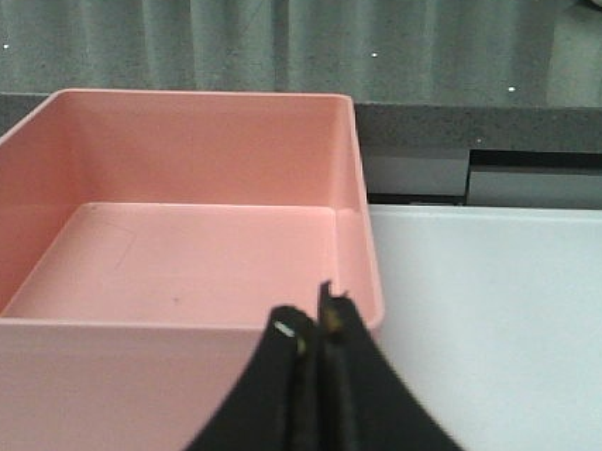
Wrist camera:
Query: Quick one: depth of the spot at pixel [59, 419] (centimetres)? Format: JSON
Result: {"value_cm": 30.9}
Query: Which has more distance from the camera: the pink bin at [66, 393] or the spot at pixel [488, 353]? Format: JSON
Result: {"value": "spot at pixel [488, 353]"}
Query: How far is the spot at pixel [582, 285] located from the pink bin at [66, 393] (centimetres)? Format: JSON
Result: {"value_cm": 35.8}
